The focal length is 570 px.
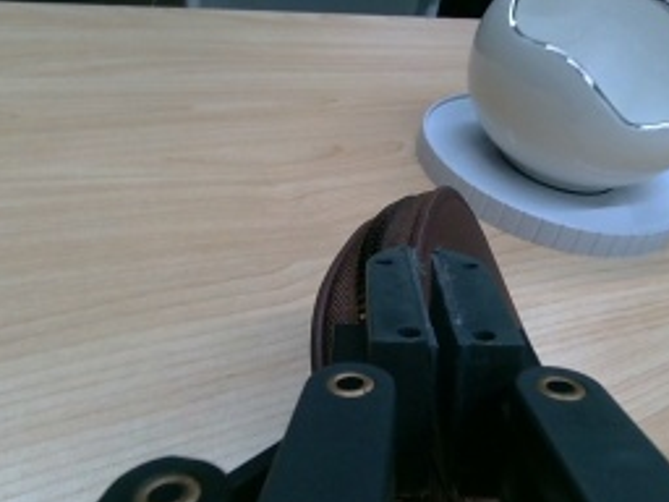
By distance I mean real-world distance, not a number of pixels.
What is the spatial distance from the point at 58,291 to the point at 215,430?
0.287 feet

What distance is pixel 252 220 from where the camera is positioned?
0.900 feet

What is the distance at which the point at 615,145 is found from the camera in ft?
0.88

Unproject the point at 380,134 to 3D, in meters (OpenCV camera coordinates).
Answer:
(0.030, -0.074, 0.362)

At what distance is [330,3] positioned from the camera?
175.5 cm

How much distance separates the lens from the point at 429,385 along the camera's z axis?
7.8 cm

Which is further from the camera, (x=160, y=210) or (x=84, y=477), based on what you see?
(x=160, y=210)

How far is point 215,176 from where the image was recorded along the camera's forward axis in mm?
298

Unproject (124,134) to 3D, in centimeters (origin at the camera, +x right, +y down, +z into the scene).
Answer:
(-11.4, -6.3, 31.6)

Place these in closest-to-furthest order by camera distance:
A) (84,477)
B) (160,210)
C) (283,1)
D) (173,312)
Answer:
1. (84,477)
2. (173,312)
3. (160,210)
4. (283,1)

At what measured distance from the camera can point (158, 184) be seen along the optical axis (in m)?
0.28

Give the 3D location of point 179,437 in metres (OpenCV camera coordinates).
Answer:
(-0.049, 0.059, 0.181)

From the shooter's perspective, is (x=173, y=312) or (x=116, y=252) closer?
(x=173, y=312)

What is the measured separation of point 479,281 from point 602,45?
29.7cm

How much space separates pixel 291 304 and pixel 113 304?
2.68 inches

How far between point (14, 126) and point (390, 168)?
0.20m

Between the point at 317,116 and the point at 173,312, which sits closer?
the point at 173,312

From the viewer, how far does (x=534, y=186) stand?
1.026 ft

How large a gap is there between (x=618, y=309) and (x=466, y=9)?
2258 mm

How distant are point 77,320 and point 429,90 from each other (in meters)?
0.31

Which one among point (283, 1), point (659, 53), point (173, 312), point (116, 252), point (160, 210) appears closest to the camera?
point (173, 312)

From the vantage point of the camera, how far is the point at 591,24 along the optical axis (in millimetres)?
322

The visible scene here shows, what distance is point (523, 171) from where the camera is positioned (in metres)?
0.32
